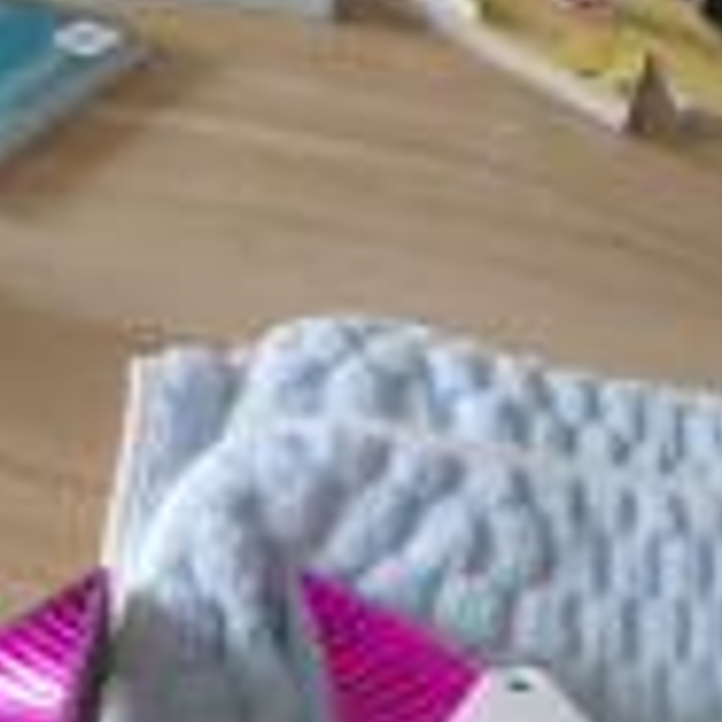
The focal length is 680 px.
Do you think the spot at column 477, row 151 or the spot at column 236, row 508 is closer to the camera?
the spot at column 236, row 508
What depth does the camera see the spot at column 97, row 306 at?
27.3 centimetres
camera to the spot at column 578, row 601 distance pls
21.4 centimetres
